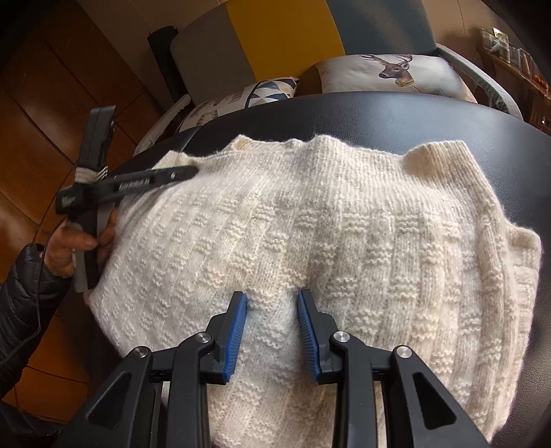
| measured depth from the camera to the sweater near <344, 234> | 12.0 cm. |
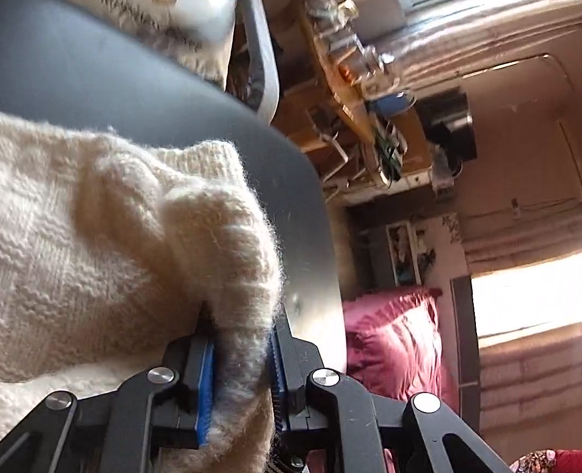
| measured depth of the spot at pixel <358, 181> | 194.6 cm. |
